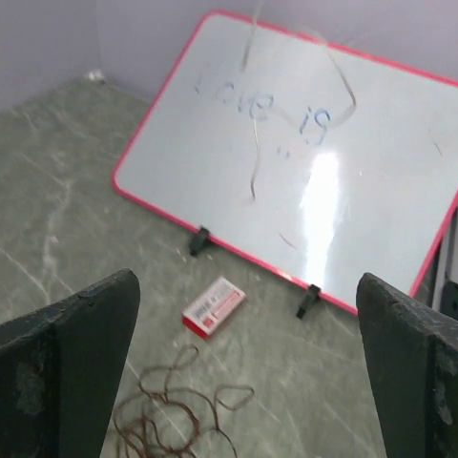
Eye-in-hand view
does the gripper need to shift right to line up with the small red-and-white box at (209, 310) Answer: no
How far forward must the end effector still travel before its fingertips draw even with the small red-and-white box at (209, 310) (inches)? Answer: To be level with the small red-and-white box at (209, 310), the gripper must still advance 5.4 inches.
